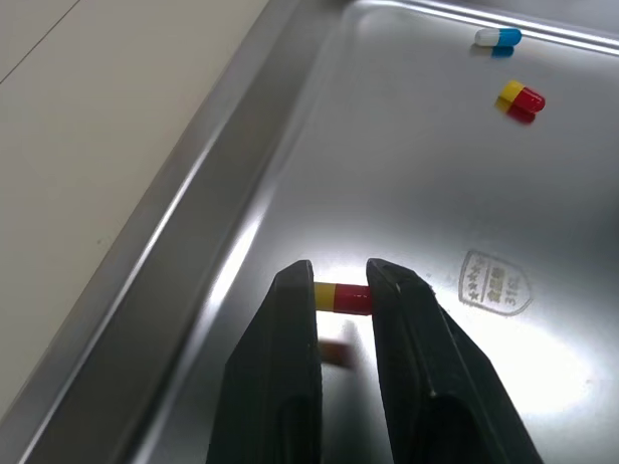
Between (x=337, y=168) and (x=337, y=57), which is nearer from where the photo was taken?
(x=337, y=168)

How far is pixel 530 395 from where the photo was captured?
10.8cm

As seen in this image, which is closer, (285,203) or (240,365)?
(240,365)

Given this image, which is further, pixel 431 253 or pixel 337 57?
pixel 337 57

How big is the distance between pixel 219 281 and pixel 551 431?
10.2cm

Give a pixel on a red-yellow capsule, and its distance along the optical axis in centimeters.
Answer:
[343, 296], 9.4 centimeters

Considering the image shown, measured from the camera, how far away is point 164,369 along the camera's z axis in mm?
109

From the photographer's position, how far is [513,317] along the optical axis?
11.9cm

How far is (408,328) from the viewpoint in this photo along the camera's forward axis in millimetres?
67

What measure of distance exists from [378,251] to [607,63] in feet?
0.49

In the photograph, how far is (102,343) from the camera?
91mm

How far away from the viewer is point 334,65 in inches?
6.91

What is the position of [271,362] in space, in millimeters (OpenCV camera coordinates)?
(-6, 21, 63)

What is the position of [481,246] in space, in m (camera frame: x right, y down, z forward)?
(0.057, 0.005, 0.130)

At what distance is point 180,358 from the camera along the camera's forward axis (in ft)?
0.37

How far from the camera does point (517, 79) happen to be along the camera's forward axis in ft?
0.58

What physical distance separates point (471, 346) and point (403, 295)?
0.01 m

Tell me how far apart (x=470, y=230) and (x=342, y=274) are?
47 mm
